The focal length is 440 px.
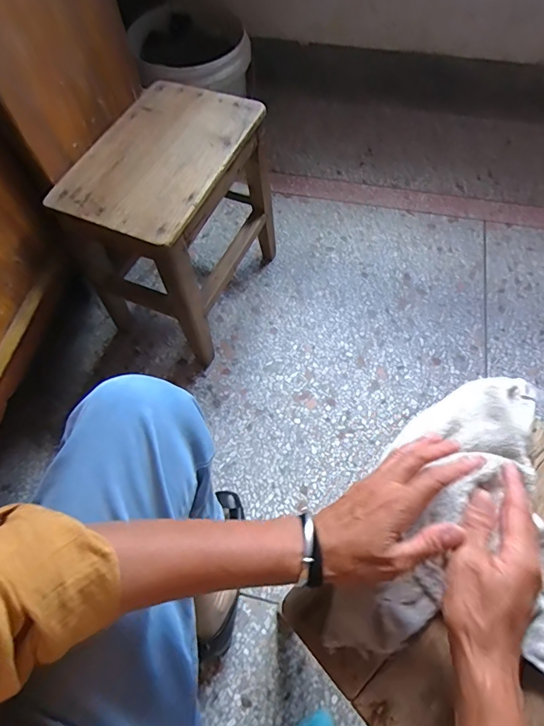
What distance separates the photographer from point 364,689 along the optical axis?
34.6 centimetres

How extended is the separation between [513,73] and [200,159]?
3.149ft

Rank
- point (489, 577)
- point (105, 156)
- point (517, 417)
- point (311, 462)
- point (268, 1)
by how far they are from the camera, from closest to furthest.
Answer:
point (489, 577) < point (517, 417) < point (105, 156) < point (311, 462) < point (268, 1)

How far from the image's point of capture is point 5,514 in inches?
12.20

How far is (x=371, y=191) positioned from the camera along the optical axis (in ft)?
3.592

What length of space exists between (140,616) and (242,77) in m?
1.083

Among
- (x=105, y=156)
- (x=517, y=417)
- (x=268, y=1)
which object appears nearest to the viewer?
(x=517, y=417)

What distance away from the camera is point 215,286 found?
78.2 centimetres

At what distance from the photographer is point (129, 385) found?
0.404 meters

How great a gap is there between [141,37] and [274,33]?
331mm

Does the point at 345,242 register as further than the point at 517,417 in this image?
Yes

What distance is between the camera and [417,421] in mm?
453

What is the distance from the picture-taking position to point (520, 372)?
84.6 cm

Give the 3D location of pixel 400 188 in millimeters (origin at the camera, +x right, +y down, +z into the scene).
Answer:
(322, -435, 1097)

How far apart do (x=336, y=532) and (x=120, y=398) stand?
217 mm

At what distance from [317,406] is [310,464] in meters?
0.112

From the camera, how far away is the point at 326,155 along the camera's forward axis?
1164 mm

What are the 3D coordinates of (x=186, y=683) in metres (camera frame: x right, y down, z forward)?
(-0.072, 0.270, 0.370)

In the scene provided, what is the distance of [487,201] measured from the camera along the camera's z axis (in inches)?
42.12

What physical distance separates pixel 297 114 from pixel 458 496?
1164mm

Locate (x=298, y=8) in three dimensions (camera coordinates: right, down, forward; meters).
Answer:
(0.064, -0.870, 1.077)

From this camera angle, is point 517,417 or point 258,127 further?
point 258,127
